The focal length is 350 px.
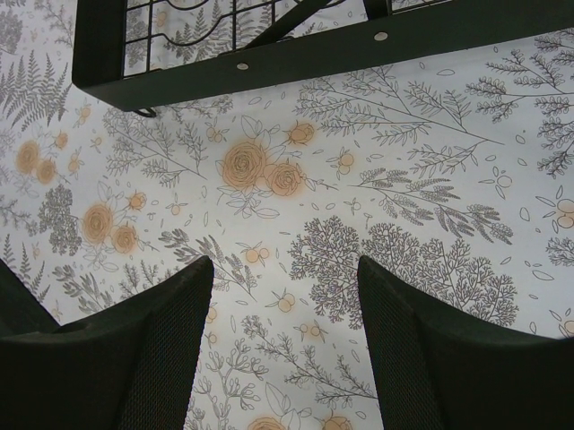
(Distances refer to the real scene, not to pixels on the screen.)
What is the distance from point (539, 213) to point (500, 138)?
0.05 metres

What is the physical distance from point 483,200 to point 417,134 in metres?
0.06

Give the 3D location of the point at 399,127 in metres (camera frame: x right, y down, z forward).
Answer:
(0.082, -0.067, 0.257)

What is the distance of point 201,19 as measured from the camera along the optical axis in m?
0.34

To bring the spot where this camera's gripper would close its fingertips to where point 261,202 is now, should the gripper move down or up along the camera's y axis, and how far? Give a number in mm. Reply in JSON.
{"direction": "up", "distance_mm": 32}

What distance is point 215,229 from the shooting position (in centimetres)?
30.2

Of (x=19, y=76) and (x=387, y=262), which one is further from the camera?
(x=19, y=76)

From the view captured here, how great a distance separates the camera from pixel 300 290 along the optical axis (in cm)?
26.8

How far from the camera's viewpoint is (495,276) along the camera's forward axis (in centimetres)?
22.2

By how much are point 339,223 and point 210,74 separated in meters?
0.15

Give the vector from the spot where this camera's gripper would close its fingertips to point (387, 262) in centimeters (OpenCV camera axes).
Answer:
(7.1, 1.1, 9.8)

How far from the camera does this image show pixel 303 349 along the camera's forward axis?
261 mm

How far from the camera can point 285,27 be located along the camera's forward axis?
21.5 cm

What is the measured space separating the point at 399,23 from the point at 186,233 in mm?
227

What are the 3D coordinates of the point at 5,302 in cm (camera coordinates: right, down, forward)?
(-31.4, 9.3, 38.9)

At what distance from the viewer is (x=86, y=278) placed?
1.147 feet

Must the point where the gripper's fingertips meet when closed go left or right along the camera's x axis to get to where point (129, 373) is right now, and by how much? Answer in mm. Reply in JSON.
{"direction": "left", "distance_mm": 31}

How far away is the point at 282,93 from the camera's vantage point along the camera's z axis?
29.6 cm

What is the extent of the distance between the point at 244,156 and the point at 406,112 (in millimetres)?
134

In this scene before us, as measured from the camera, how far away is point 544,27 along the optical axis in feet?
0.69

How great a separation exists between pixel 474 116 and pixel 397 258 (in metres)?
0.11

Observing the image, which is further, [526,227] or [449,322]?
[526,227]

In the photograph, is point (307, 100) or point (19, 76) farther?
point (19, 76)

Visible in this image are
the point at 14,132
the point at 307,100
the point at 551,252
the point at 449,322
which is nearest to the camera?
the point at 449,322

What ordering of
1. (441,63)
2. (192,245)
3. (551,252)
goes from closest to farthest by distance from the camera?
(551,252)
(441,63)
(192,245)

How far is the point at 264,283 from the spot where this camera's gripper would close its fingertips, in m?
0.14

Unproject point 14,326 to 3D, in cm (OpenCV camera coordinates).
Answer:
(-29.6, 11.7, 37.8)
